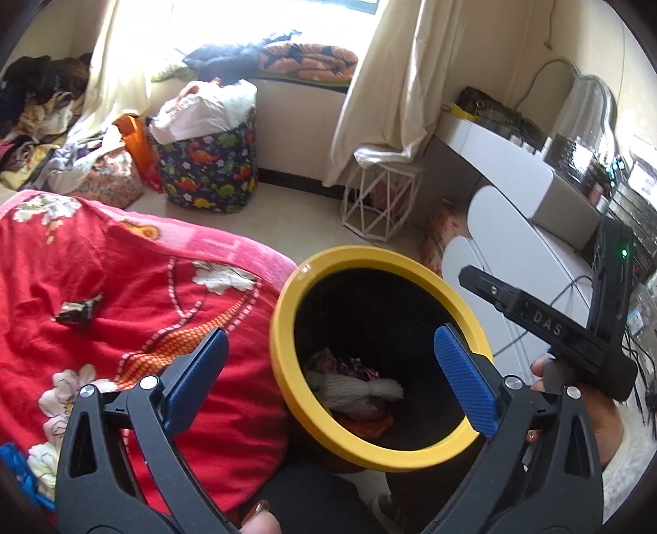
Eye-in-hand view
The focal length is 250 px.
[request] How far would I have to move to get from the red floral blanket at pixel (123, 288) to pixel (370, 218) in a straight line, in centimeters? Leave out the unit.
[reply] 127.4
[request] Give me the range from the camera to the red floral blanket at pixel (123, 288). Use centimeters. Leave out the unit.
[reply] 22.1
[request] what's the gap in depth from pixel (197, 301) to pixel (460, 85)
Use centimeters. Leave out the unit.
[reply] 72.0
